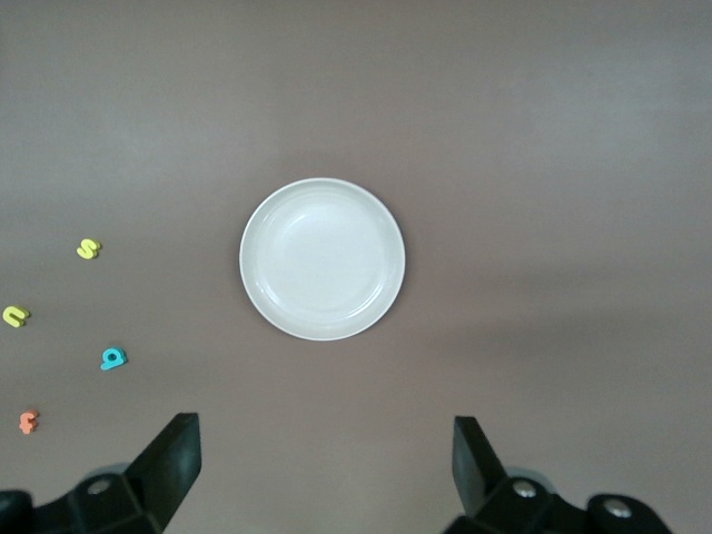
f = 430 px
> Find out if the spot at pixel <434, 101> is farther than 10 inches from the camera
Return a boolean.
true
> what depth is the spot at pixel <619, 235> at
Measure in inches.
21.2 inches
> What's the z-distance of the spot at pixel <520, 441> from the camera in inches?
23.0 inches
